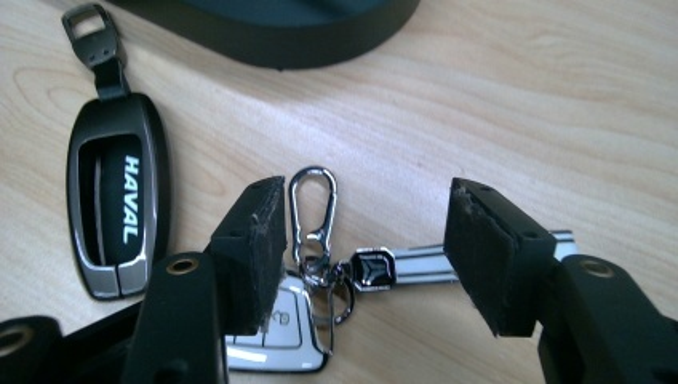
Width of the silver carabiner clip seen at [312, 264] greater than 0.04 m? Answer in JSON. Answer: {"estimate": false}
